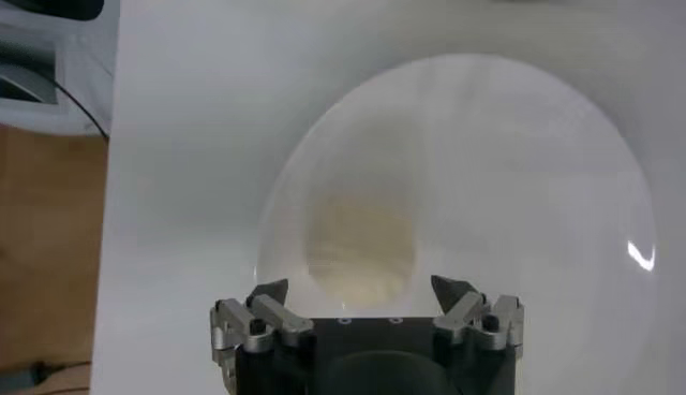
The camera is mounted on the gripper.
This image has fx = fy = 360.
From the camera, how far is the spot at pixel (226, 217)? A rough figure will do. Answer in a sentence. Answer: That's 26 centimetres.
What's the depth to the spot at pixel (572, 180)? A rough figure will do. Tell me briefly. Answer: About 28 centimetres.
Compare the spot at pixel (605, 294) with the spot at pixel (167, 15): which one is closer to the camera? Tell me briefly. Answer: The spot at pixel (167, 15), by the look of it.
Which one's further back, the spot at pixel (397, 337) or the spot at pixel (154, 289)? Answer in a sentence. Answer: The farther one is the spot at pixel (154, 289).
the depth at the spot at pixel (298, 164)? A rough figure will do. Tell me briefly. Answer: Close to 24 centimetres.
Estimate the distance that separates the spot at pixel (572, 180) and the spot at pixel (226, 217). A rough figure will do. Tell me briefly. Answer: About 27 centimetres.
how far apart the spot at pixel (298, 164) and the spot at pixel (154, 289)
A rough figure will do. Tell me briefly. Answer: Just about 14 centimetres.
